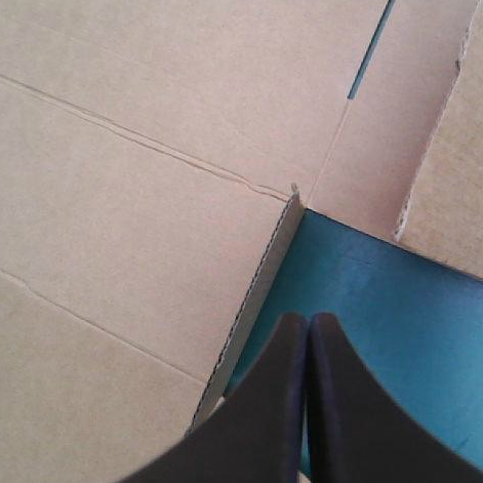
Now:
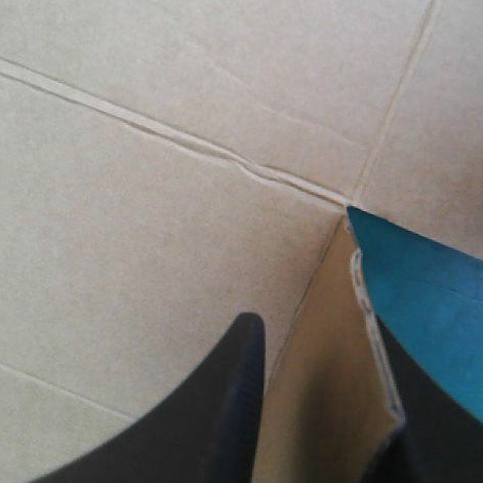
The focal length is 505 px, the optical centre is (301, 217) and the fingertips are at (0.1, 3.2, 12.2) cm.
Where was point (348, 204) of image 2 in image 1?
[305, 207]
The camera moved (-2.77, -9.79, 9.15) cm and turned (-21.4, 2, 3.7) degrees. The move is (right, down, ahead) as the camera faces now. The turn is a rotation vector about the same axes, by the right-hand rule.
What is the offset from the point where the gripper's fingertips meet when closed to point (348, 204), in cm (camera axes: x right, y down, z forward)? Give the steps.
Match in image 1: (305, 207)
Lens distortion: small
With the camera's turn undone = (305, 207) rotated by (21.4, -2, -3.7) degrees = (280, 8)
Disparity in y = 8 − 204 = -196 px
Pixels from centre = 8 − 217 = -209 px
Depth = (focal length × move down − pixels from centre × move ahead) / disparity = (505 × (-9.79) − (-209) × 9.15) / (-196) = (-4943.95 − (-1912.35)) / (-196) = -3031.6 / (-196) = 15.5 cm
Right of the camera = (x − centre x) × depth / focal length = (348 − 301) × 15.5 / 505 = 1.4 cm
Down from the camera = (y − centre y) × depth / focal length = (204 − 217) × 15.5 / 505 = -0.4 cm
From the fingertips = (right, down, depth) − fingertips = (1.4, -0.4, 15.5) − (0.1, 3.2, 12.2) = (1.3, -3.6, 3.3) cm
Would closing now pinch that exact spot? no
